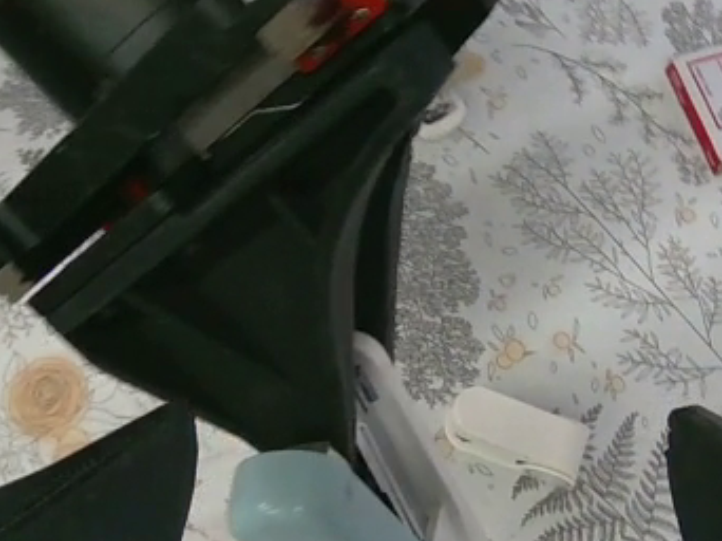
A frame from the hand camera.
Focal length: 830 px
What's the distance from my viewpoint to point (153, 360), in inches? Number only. 7.4
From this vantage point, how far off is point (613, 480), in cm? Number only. 37.5
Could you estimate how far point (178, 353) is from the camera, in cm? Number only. 18.9
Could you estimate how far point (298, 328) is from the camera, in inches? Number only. 7.0
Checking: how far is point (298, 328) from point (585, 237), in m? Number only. 0.276
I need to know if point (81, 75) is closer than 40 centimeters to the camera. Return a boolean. true
